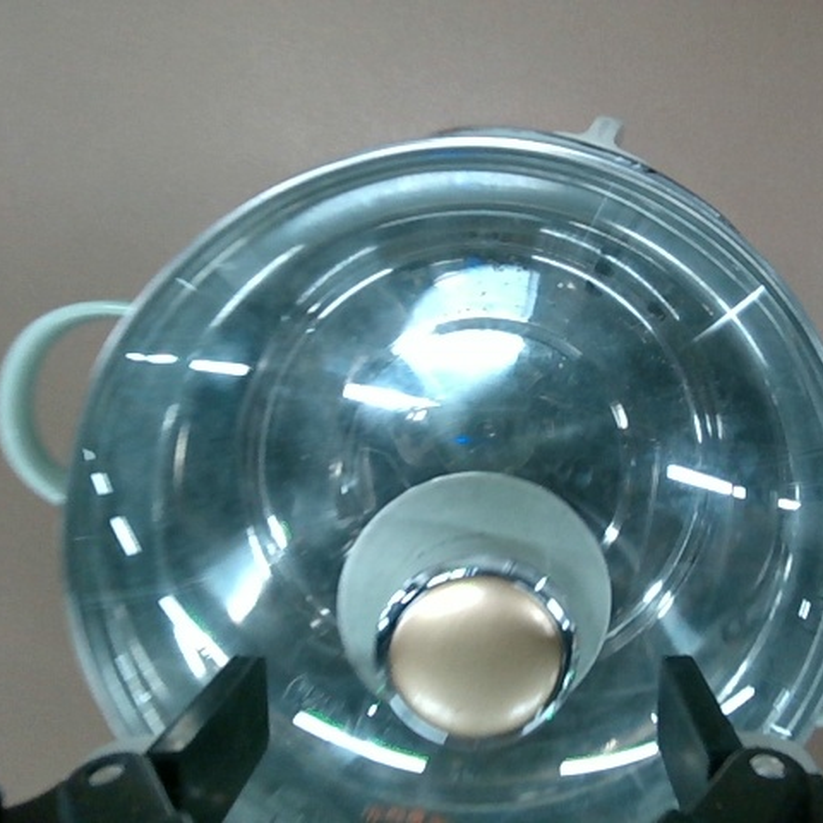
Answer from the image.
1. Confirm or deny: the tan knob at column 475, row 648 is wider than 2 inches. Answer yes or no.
No.
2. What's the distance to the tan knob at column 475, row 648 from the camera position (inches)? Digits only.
5.5
